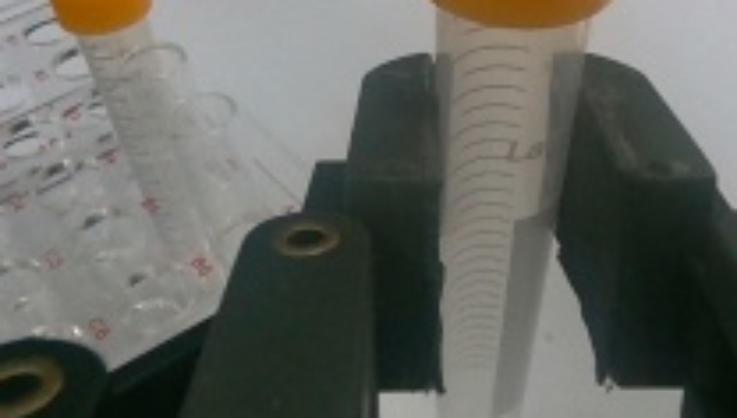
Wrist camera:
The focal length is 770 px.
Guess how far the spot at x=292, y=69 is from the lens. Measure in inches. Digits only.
13.5
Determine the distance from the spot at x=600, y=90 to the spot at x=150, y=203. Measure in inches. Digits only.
5.2
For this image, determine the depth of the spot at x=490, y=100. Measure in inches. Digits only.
3.0
